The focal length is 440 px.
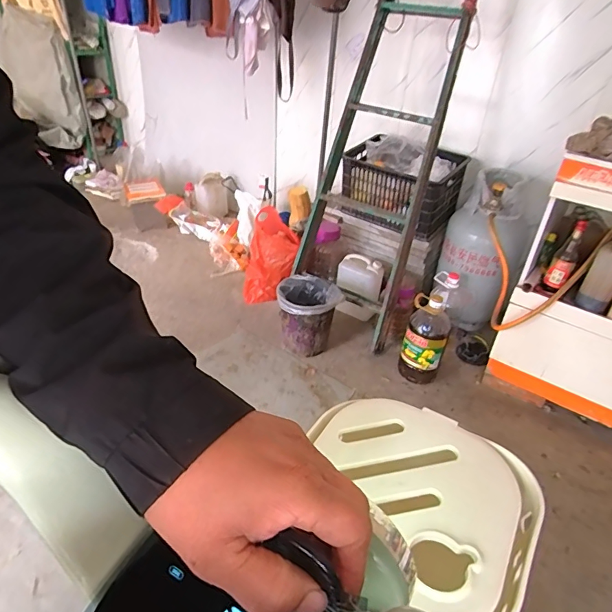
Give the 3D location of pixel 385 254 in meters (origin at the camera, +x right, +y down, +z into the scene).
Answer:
(0.370, -0.241, 2.063)

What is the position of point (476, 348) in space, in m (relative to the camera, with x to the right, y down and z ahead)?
(0.705, 0.175, 1.819)

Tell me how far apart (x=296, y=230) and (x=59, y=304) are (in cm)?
209.7

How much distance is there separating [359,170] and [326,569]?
1856mm

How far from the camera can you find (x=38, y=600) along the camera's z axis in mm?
1000

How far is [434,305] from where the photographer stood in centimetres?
157.5

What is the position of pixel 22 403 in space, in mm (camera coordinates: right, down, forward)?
(-149, 52, 233)

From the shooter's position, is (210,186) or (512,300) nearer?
(512,300)

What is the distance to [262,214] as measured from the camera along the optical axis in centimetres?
203.4

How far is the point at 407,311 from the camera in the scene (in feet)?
6.12

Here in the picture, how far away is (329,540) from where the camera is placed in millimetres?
223

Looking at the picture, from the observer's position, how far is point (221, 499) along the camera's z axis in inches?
8.27

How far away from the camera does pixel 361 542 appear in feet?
0.74

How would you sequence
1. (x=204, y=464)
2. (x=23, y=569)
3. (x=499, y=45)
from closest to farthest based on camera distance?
(x=204, y=464)
(x=23, y=569)
(x=499, y=45)

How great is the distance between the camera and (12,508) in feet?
4.00

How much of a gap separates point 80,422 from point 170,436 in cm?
4.4

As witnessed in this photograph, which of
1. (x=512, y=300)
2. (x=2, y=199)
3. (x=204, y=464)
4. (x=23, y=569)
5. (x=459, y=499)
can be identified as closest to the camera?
(x=204, y=464)

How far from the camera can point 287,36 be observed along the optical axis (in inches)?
75.15

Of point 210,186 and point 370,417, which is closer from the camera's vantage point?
point 370,417

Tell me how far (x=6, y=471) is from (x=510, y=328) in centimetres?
156.0

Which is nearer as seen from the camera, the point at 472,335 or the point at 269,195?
the point at 472,335

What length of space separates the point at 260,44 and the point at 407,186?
38.27 inches

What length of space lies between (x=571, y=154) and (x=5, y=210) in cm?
136.6
